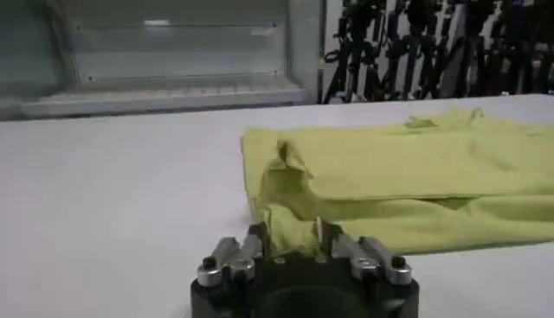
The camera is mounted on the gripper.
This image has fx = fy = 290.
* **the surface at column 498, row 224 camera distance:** 9.1 in
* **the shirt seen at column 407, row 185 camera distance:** 11.5 in
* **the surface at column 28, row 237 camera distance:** 8.9 in
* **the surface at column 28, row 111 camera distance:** 34.8 in
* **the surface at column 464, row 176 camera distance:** 12.3 in
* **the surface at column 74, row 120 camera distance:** 19.9 in
